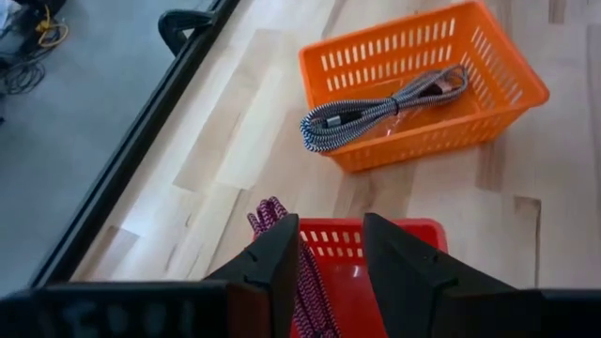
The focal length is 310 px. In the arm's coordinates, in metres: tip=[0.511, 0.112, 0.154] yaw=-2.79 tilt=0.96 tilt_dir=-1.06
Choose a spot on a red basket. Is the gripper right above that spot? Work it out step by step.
Red basket: pixel (331, 235)
Where the gripper would land: (357, 297)
Error right in the image ≈ -0.011 m
Error up in the image ≈ 0.029 m
Image right, in the arm's axes = (cos(yaw), sin(yaw)) = (cos(-2.79), sin(-2.79)) = (-0.939, -0.344)
Image up, in the arm's axes = (-sin(yaw), cos(yaw)) = (0.344, -0.939)
Move = error right × image right + error up × image up = -0.011 × (-0.939, -0.344) + 0.029 × (0.344, -0.939) = (0.020, -0.023) m
Goal = tip + move = (0.511, 0.112) + (0.020, -0.023) = (0.531, 0.089) m
Distance to move = √(0.020² + (-0.023)²) = 0.030 m
Lined up (within 0.02 m)? 0.030 ≥ 0.02, so no
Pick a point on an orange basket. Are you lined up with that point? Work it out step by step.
Orange basket: pixel (358, 66)
Where the gripper would land: (357, 297)
Error right in the image ≈ 0.022 m
Error up in the image ≈ 0.189 m
Image right, in the arm's axes = (cos(yaw), sin(yaw)) = (cos(-2.79), sin(-2.79)) = (-0.939, -0.344)
Image up, in the arm's axes = (-sin(yaw), cos(yaw)) = (0.344, -0.939)
Move = error right × image right + error up × image up = 0.022 × (-0.939, -0.344) + 0.189 × (0.344, -0.939) = (0.044, -0.185) m
Goal = tip + move = (0.511, 0.112) + (0.044, -0.185) = (0.555, -0.073) m
Distance to move = √(0.044² + (-0.185)²) = 0.190 m
Lined up (within 0.02 m)? 0.190 ≥ 0.02, so no
